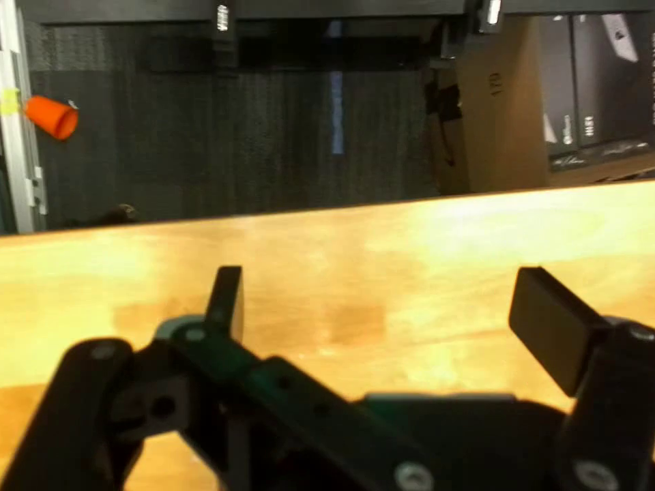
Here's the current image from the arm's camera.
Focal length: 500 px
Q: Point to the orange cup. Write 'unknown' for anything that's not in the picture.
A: <52, 118>
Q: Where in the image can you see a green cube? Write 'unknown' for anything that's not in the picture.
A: unknown
